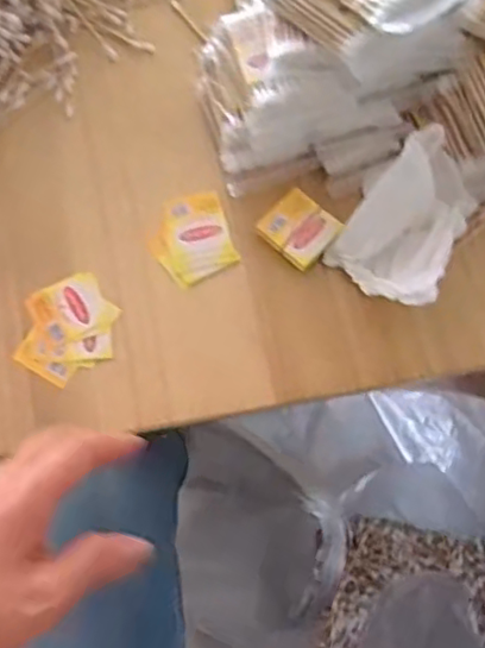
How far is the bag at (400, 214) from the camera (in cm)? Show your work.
Edge pixels: (442, 128), (354, 283)
Real size ≈ 11.7 cm
Apparent size = √((442 − 354)² + (283 − 128)²) = 178 px
Focal length ≈ 710 px
Depth = focal length × real size / apparent size = 710 × 11.7 / 178 = 46.7 cm
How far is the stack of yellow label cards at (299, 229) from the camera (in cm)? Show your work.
Edge pixels: (273, 206), (324, 250)
Real size ≈ 4.6 cm
Apparent size = √((324 − 273)² + (250 − 206)²) = 67 px
Depth = focal length × real size / apparent size = 710 × 4.6 / 67 = 48.7 cm
